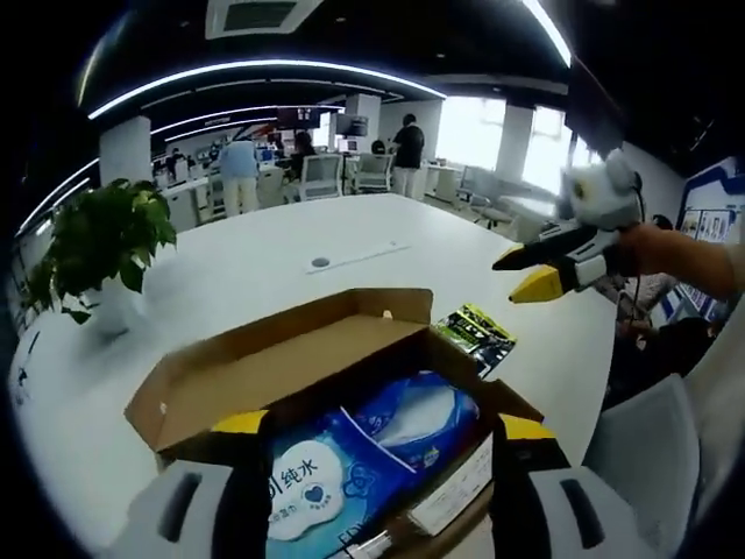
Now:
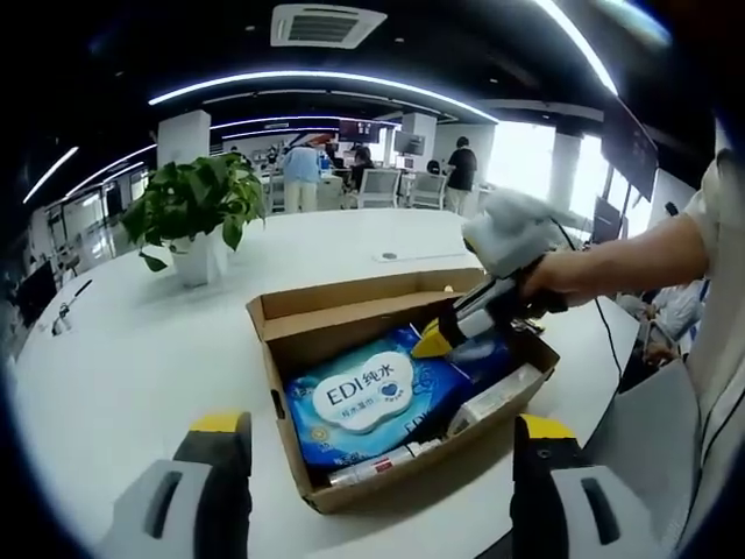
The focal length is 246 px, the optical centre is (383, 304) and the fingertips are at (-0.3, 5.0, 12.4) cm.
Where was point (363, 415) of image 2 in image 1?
[288, 523]
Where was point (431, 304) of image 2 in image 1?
[355, 364]
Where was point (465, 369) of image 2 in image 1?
[409, 459]
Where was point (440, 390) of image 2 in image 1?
[378, 494]
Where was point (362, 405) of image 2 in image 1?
[285, 513]
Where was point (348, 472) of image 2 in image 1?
out of view
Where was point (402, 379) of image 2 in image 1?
[328, 479]
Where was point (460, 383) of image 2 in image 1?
[404, 481]
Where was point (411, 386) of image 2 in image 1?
[341, 487]
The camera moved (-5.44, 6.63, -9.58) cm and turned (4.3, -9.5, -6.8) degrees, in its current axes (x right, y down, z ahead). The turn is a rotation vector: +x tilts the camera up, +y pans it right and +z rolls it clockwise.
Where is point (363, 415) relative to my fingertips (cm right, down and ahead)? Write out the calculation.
Same point in image 1: (288, 523)
Lens distortion: too large to triangulate
Depth ≈ 21.7 cm
Right of the camera ≈ -1.9 cm
Down from the camera ≈ 10.5 cm
Offset = (right, down, depth) − fingertips = (-1.9, 10.5, 21.7) − (-0.3, 5.0, 12.4) = (-1.6, 5.5, 9.3) cm
Would closing now pinch that exact spot? no
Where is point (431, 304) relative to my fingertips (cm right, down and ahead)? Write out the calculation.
Same point in image 1: (355, 364)
Lens distortion: small
Without the rotation = (355, 364) rotated by (-4.3, 9.5, 6.8) degrees = (388, 382)
Parallax in y = 382 − 304 = 78 px
Pixels from centre = 382 − 304 = 78 px
Depth = (focal length × move down − pixels from centre × move ahead) / parallax = (246 × 6.63 − 78 × (-9.58)) / 78 = (1630.98 − (-747.24)) / 78 = 2378.22 / 78 = 30.5 cm
Right of the camera = (x − centre x) × depth / focal length = (431 − 383) × 30.5 / 246 = 6.0 cm
Down from the camera = (y − centre y) × depth / focal length = (304 − 304) × 30.5 / 246 = 0.0 cm
Offset = (right, down, depth) − fingertips = (6.0, 0.0, 30.5) − (-0.3, 5.0, 12.4) = (6.3, -5.0, 18.1) cm
Would closing now pinch that exact spot? no
